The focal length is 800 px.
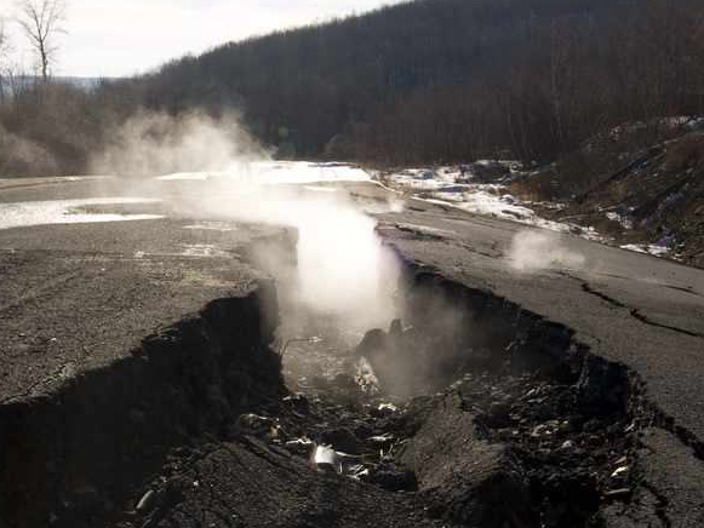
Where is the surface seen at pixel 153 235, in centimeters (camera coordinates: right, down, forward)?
(-212, -30, 840)

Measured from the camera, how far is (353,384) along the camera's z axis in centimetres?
615

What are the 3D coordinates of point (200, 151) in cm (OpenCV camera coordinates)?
(-816, -600, 4281)

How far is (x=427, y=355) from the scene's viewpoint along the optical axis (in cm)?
647

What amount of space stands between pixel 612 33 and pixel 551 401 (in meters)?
65.4

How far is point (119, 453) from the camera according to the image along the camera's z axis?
338cm

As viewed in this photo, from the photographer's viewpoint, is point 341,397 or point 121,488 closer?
point 121,488

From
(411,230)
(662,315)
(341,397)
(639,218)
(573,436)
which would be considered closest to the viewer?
(573,436)

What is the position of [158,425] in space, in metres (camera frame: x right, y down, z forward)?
(-0.91, 0.76, 3.67)

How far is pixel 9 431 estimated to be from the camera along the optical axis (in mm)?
3040

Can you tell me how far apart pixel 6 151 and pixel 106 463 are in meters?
33.6

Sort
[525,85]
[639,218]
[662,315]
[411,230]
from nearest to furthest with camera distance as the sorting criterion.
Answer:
[662,315], [411,230], [639,218], [525,85]

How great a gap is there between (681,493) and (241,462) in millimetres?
1798

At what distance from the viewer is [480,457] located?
3.76 meters

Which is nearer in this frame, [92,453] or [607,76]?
[92,453]

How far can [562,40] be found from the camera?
37.9 m

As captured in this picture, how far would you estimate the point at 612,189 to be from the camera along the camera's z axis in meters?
20.4

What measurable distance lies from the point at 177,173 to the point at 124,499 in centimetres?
2588

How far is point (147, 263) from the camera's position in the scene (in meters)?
6.60

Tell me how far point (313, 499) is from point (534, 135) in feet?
113

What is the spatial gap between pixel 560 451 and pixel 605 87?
34.7 metres

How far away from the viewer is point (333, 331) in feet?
25.7

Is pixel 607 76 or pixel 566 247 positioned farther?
pixel 607 76
